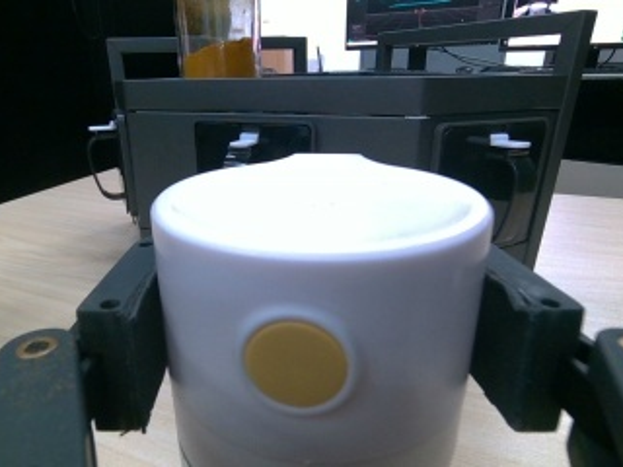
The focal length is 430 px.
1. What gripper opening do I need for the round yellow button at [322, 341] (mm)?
Approximately 15 millimetres.
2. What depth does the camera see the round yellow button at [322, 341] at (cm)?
It's about 6.1 centimetres away.
